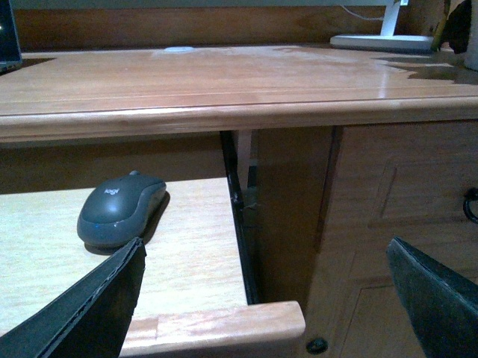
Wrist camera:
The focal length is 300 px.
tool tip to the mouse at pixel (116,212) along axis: 11 centimeters.
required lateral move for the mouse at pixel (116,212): Left.
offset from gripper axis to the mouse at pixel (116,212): 10 centimeters left; 6 centimeters down.
